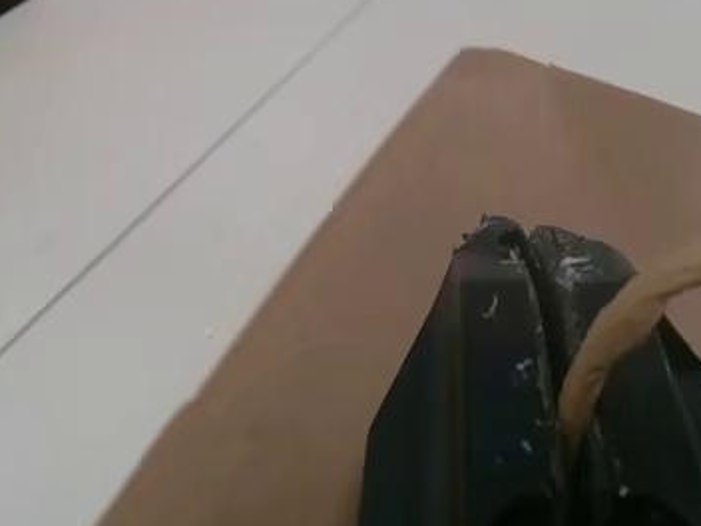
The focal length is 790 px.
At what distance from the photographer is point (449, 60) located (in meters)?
0.36

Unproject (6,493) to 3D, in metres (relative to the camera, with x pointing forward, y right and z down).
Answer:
(0.232, -0.091, 0.061)

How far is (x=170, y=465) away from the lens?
232mm

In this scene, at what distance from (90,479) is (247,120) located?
0.16 meters

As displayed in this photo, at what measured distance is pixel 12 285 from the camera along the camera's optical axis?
0.936ft

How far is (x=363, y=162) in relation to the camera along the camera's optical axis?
1.038 feet

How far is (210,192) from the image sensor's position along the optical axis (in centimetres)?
31.1

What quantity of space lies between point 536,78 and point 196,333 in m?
0.19

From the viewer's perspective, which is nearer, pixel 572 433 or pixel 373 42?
pixel 572 433

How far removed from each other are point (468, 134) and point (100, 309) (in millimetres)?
155

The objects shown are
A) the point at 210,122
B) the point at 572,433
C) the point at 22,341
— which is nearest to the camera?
the point at 572,433

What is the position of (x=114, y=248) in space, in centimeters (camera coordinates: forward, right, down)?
(29.3, -8.3, -0.6)

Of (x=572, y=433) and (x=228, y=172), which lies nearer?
(x=572, y=433)

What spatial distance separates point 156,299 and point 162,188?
0.06 metres

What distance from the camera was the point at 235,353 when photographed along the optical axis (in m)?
0.26

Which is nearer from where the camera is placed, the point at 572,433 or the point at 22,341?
the point at 572,433

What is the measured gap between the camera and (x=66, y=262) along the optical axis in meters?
0.29

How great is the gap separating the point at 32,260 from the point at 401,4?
218mm

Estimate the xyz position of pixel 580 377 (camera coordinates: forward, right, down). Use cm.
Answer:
(6.3, 1.9, 0.9)

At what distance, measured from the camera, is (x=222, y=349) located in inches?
10.16

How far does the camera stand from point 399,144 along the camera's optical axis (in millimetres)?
321

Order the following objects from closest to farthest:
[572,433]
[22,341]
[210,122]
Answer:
1. [572,433]
2. [22,341]
3. [210,122]

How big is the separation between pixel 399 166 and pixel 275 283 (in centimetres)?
7.3
